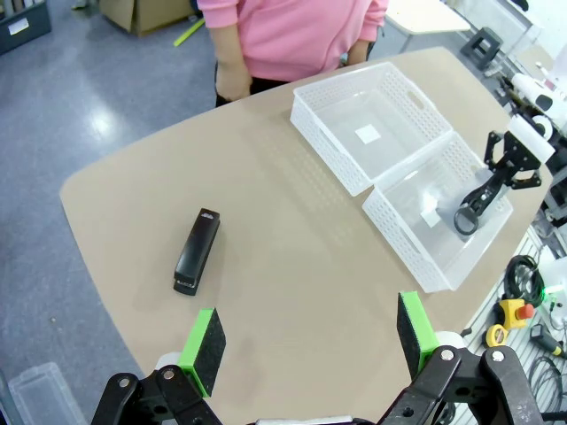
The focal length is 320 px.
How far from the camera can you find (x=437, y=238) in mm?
567

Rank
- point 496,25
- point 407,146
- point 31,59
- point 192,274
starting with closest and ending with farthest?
point 192,274, point 407,146, point 31,59, point 496,25

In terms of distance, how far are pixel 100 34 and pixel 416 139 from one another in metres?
2.313

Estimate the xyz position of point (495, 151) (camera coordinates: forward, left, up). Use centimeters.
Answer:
(74.4, -58.6, 18.2)

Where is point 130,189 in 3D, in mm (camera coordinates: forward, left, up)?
(466, 242, 45)

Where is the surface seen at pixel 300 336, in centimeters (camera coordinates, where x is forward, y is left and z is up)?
(43.9, -2.4, -17.0)

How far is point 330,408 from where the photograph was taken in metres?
0.402

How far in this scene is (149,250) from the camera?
437 millimetres

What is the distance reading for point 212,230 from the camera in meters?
0.432

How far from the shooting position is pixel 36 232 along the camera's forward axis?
1.191 m

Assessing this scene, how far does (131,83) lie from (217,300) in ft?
5.723

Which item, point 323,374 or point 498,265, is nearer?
point 323,374

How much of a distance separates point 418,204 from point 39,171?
1702 millimetres

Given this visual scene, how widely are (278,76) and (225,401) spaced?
2.339 feet

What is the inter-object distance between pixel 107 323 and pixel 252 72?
1.096 metres

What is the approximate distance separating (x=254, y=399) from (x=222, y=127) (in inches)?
17.56

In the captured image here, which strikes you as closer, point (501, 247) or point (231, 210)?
point (231, 210)

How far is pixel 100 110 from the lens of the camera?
60.73 inches

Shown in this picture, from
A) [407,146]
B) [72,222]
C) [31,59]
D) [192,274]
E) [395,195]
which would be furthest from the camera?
[31,59]

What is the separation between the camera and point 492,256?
58.9 cm

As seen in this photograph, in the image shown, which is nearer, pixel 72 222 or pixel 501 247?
pixel 72 222

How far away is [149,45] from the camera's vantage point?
183.0cm

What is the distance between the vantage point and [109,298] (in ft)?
1.293
